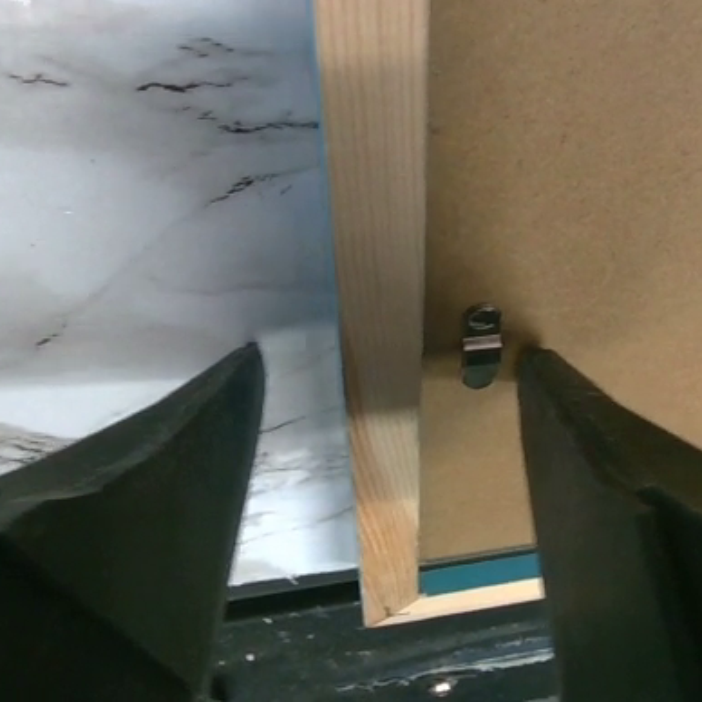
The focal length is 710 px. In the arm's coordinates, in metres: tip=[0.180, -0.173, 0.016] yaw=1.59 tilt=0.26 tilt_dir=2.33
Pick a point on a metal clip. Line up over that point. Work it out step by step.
Metal clip: pixel (480, 346)
Where the gripper would land: (396, 365)
Offset right in the picture ≈ 0.019 m
Offset up in the picture ≈ 0.002 m
Picture right, in the arm's axes = (cos(yaw), sin(yaw)) = (cos(1.59), sin(1.59)) = (-0.019, 1.000)
Picture up, in the arm's axes = (-sin(yaw), cos(yaw)) = (-1.000, -0.019)
Move = offset right * picture right + offset up * picture up = 0.019 * (-0.019, 1.000) + 0.002 * (-1.000, -0.019) = (-0.002, 0.019) m
Target = tip + move = (0.180, -0.173) + (-0.002, 0.019) = (0.178, -0.154) m
Length of the move = sqrt((-0.002)^2 + 0.019^2) = 0.019 m
Lined up before the move (within 0.02 m)? 0.019 < 0.02, so yes
